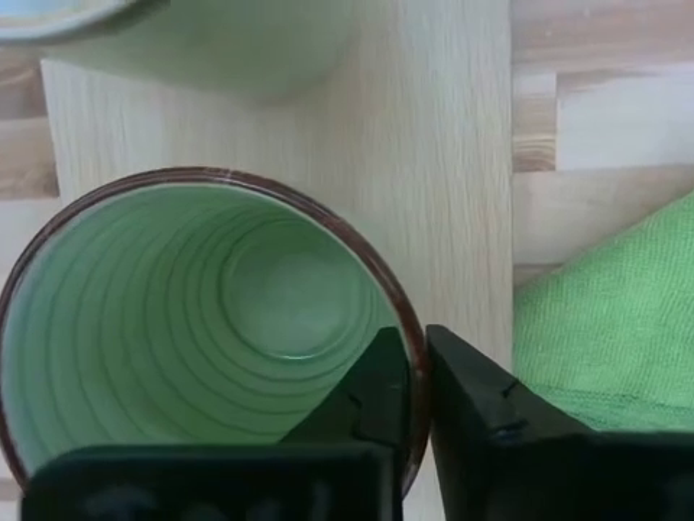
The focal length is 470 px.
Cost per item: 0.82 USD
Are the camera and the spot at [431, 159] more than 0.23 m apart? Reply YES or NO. NO
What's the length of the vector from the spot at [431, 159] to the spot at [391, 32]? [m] About 0.051 m
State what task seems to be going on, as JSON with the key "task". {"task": "gripping a cup by its rim to move it"}
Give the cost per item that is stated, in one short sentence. The cost per item is 0.82 USD.
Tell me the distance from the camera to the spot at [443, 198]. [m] About 0.188 m
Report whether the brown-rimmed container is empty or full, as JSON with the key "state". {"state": "empty"}
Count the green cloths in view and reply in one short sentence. There is one green cloth in view.
